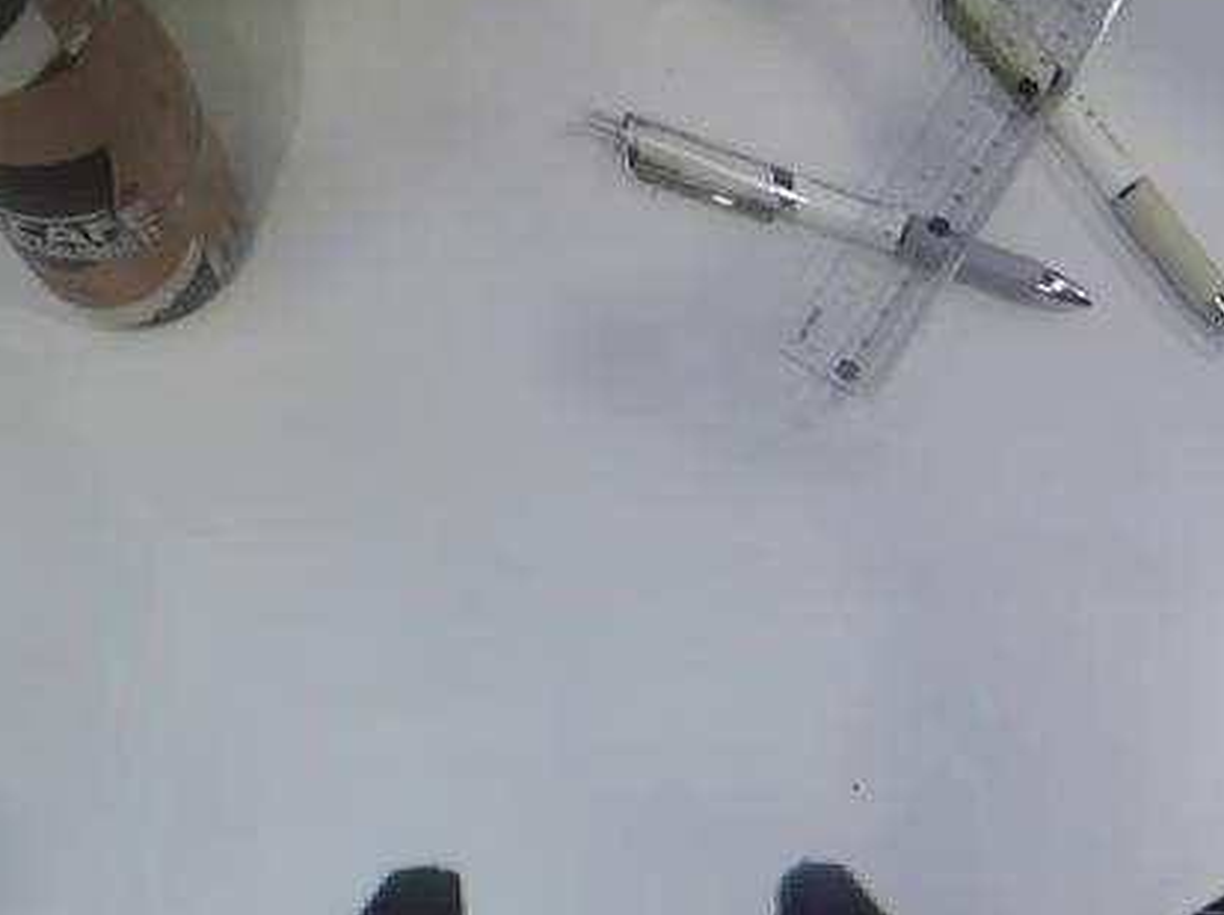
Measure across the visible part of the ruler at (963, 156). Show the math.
Actual span ≈ 3.0 cm
Edges: (920, 128), (1007, 184)
Span in pixels = √((1007 - 920)² + (184 - 128)²) = 103 px
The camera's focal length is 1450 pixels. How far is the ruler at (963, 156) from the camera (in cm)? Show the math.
Depth = focal length · actual span / span in pixels = 1450 · 3.0 / 103 = 42.2 cm
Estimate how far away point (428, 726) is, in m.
0.379
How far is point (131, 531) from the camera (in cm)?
38.7
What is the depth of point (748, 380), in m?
0.402
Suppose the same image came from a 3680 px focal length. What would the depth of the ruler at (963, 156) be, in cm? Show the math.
Depth = focal length · actual span / span in pixels = 3680 · 3.0 / 103 = 107.2 cm
